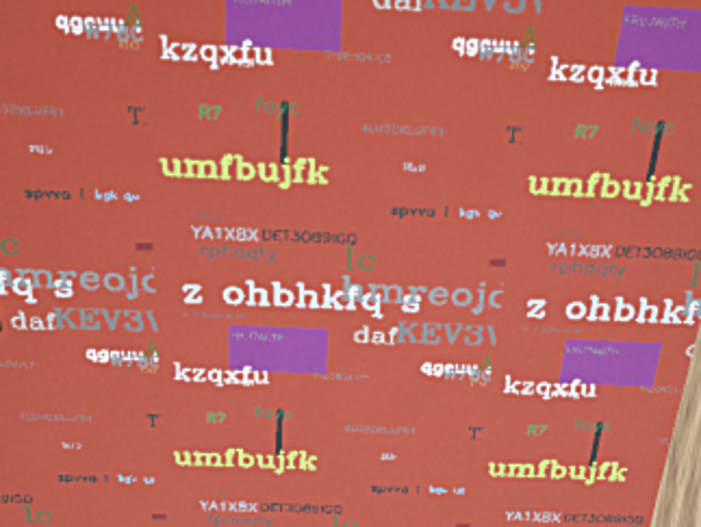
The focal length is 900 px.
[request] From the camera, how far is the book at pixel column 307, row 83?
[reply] Approx. 163 mm
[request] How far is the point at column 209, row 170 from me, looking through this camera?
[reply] Approx. 171 mm
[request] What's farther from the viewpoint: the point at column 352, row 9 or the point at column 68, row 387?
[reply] The point at column 68, row 387
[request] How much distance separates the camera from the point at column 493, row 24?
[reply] Approx. 157 mm
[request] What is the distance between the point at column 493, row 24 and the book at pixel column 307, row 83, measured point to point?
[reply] Approx. 35 mm
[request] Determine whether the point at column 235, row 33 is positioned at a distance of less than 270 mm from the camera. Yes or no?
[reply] Yes
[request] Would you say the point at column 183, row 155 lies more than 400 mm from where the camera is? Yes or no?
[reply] No
